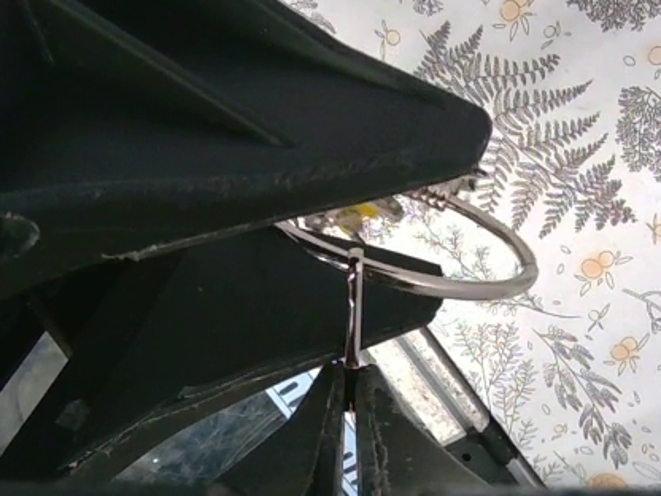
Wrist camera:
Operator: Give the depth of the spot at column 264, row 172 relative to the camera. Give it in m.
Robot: Maybe 0.098 meters.
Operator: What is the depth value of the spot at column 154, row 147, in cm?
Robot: Around 10.1 centimeters.
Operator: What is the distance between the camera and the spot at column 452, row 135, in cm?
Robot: Roughly 10.6 centimeters.
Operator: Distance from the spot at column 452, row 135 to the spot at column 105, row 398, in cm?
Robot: Straight line: 9.4 centimeters.
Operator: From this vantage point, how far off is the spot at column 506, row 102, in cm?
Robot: 35.8 centimeters from the camera.
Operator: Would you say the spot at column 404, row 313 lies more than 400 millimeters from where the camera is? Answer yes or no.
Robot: no
